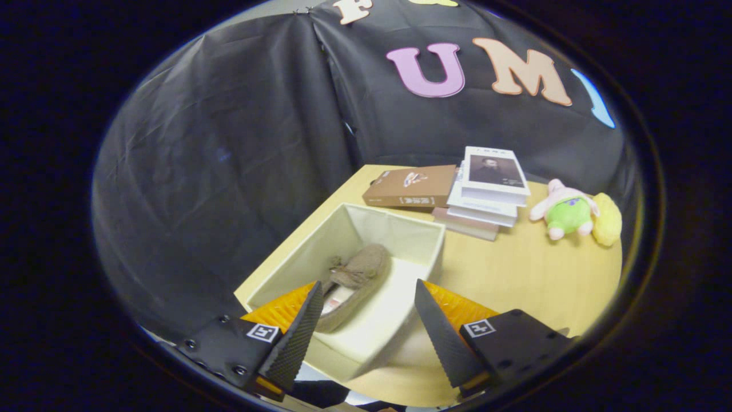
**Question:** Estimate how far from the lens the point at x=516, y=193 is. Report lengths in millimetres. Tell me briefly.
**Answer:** The depth of the point at x=516, y=193 is 318 millimetres.

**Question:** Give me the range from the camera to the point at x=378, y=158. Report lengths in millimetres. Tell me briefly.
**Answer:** Relative to the camera, the point at x=378, y=158 sits at a depth of 976 millimetres.

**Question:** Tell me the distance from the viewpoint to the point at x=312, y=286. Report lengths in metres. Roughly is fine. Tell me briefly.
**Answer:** The point at x=312, y=286 lies at roughly 0.13 metres from the camera.

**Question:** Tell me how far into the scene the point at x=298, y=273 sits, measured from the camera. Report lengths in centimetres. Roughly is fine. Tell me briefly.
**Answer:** The point at x=298, y=273 has a depth from the camera of 28 centimetres.

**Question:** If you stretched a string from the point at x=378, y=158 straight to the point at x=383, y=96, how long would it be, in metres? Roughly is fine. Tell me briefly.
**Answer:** The 3D distance between the point at x=378, y=158 and the point at x=383, y=96 comes to 0.39 metres.

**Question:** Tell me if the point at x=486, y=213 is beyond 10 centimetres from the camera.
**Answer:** Yes

